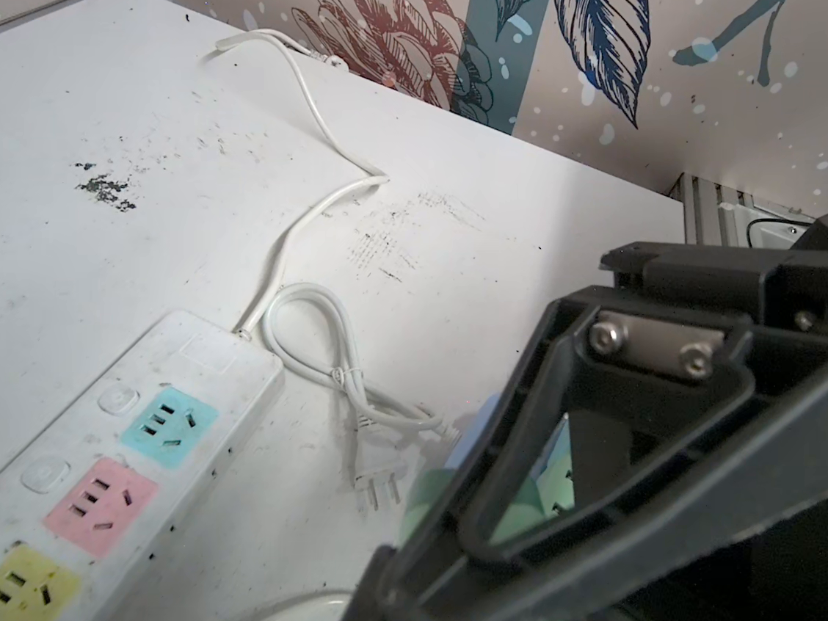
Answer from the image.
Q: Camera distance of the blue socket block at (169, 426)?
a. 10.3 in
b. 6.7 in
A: a.
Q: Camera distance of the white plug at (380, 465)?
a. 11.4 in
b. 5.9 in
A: a.
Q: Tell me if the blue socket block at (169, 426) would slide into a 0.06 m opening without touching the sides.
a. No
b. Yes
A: b.
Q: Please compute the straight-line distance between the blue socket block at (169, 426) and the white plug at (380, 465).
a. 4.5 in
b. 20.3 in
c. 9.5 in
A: a.
